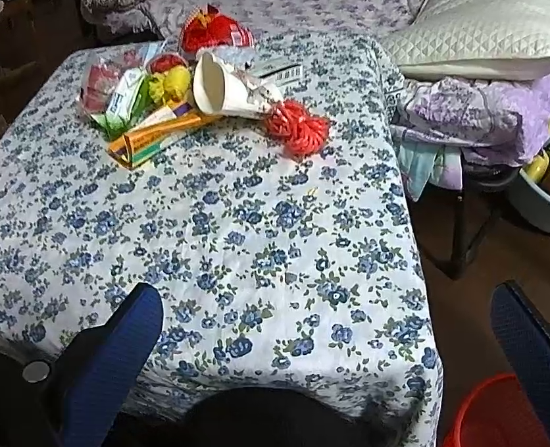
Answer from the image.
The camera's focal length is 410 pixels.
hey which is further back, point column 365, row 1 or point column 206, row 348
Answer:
Point column 365, row 1
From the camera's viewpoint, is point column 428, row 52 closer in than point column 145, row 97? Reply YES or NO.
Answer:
NO
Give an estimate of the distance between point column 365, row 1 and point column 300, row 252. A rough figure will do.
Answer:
Roughly 1.13m
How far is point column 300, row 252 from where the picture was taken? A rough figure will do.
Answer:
Roughly 0.31m
